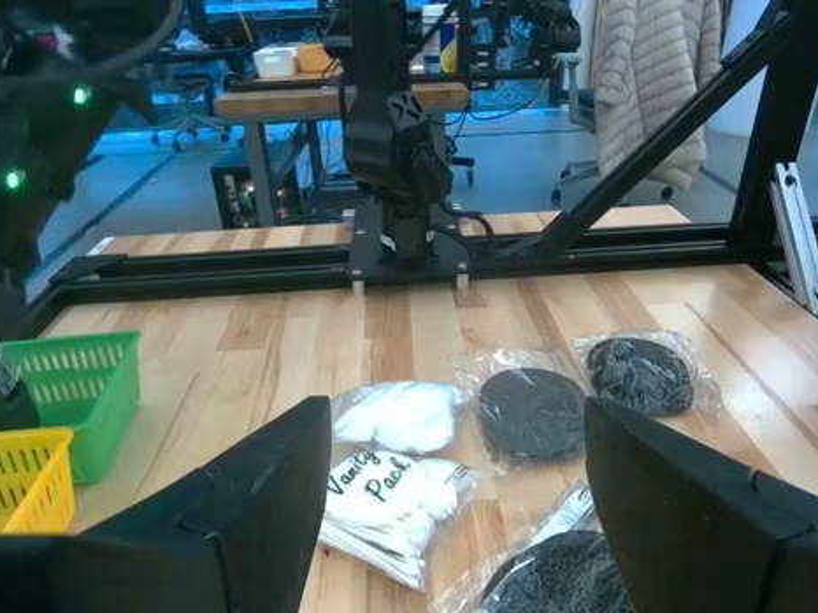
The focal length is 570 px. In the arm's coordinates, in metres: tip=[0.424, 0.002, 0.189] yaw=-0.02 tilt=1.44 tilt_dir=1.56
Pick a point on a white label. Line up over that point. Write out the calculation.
White label: pixel (378, 485)
Spot straight below the gripper: below the image
Gap right in the image ≈ -0.043 m
Gap up in the image ≈ 0.158 m
Image right, in the arm's axes = (cos(yaw), sin(yaw)) = (cos(-0.02), sin(-0.02)) = (1.000, -0.020)
Image up, in the arm's axes = (-sin(yaw), cos(yaw)) = (0.020, 1.000)
Move = gap right · image right + gap up · image up = -0.043 · (1.000, -0.020) + 0.158 · (0.020, 1.000) = (-0.040, 0.159) m
New position = tip + move = (0.424, 0.002) + (-0.040, 0.159) = (0.384, 0.161) m
Distance to move = √((-0.040)² + 0.159²) = 0.164 m
Lined up before moving (within 0.02 m)? 0.164 ≥ 0.02, so no
